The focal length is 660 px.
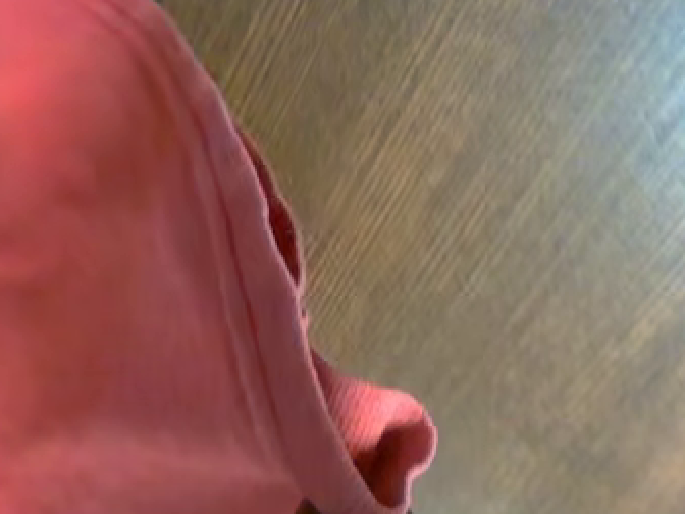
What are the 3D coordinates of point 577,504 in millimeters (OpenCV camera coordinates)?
(90, 94, 248)

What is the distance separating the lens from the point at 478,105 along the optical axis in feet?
0.701

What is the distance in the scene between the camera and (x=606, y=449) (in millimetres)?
241

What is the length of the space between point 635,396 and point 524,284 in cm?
5.9

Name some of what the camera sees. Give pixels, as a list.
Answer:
- hem (239, 278)

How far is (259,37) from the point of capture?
21.5 cm

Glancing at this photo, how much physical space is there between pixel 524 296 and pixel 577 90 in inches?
2.76

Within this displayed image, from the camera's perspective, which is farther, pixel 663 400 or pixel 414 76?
pixel 663 400

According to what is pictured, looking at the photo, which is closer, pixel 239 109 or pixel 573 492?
pixel 239 109

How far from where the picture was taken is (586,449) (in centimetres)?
24.2

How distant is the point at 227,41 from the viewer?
0.710 ft

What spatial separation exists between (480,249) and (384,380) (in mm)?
60

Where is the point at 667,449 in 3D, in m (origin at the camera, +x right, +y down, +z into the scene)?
(0.119, 0.071, 0.238)

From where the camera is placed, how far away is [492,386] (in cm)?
23.9

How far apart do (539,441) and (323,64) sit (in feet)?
0.510

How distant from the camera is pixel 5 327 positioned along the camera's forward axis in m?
0.221

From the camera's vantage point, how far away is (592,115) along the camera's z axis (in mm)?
211
